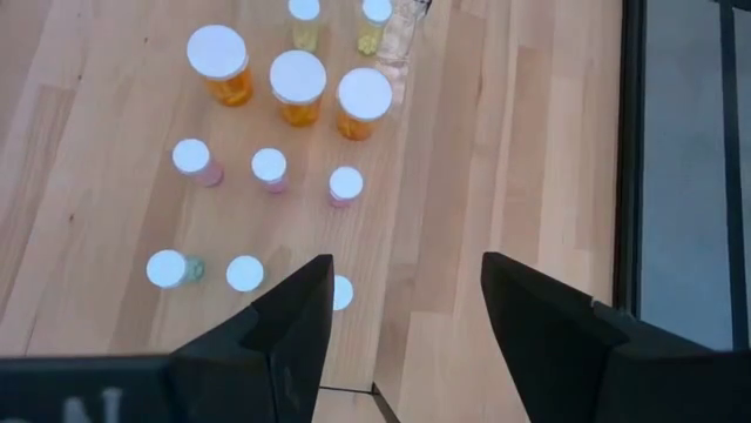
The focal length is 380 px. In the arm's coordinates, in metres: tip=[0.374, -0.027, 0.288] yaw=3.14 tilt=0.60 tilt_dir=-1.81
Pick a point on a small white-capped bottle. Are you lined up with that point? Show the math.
Small white-capped bottle: at (266, 162)
Going straight down, the gripper lands at: (349, 288)
Error right in the image ≈ -0.067 m
Error up in the image ≈ 0.096 m
Image right, in the arm's axes = (cos(yaw), sin(yaw)) = (cos(3.14), sin(3.14)) = (-1.000, 0.002)
Image up, in the arm's axes = (-sin(yaw), cos(yaw)) = (-0.002, -1.000)
Move = error right · image right + error up · image up = -0.067 · (-1.000, 0.002) + 0.096 · (-0.002, -1.000) = (0.067, -0.096) m
Target = tip + move = (0.374, -0.027) + (0.067, -0.096) = (0.441, -0.123) m
Length of the move = √(0.067² + (-0.096)²) = 0.117 m
Lined up (within 0.02 m)? 0.117 ≥ 0.02, so no
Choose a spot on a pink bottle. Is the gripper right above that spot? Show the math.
Pink bottle: at (194, 162)
Going straight down, the gripper lands at: (349, 288)
Error right in the image ≈ -0.121 m
Error up in the image ≈ 0.093 m
Image right, in the arm's axes = (cos(yaw), sin(yaw)) = (cos(3.14), sin(3.14)) = (-1.000, 0.002)
Image up, in the arm's axes = (-sin(yaw), cos(yaw)) = (-0.002, -1.000)
Move = error right · image right + error up · image up = -0.121 · (-1.000, 0.002) + 0.093 · (-0.002, -1.000) = (0.121, -0.093) m
Target = tip + move = (0.374, -0.027) + (0.121, -0.093) = (0.495, -0.120) m
Length of the move = √(0.121² + (-0.093)²) = 0.153 m
Lined up (within 0.02 m)? 0.153 ≥ 0.02, so no
